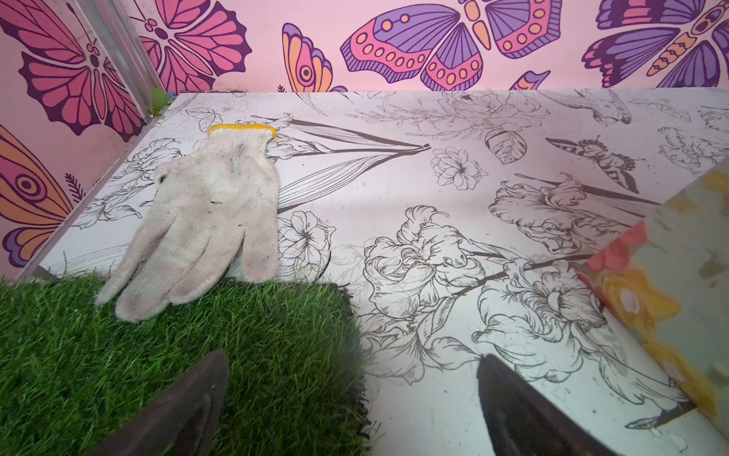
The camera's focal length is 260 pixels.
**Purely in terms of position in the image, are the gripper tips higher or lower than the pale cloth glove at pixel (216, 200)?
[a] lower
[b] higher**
[a] lower

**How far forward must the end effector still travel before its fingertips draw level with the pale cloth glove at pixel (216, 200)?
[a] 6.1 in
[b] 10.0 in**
[a] 6.1 in

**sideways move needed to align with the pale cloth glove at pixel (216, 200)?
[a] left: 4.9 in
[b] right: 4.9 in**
[a] left: 4.9 in

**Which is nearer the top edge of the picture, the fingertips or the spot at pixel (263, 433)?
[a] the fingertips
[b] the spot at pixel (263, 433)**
[a] the fingertips

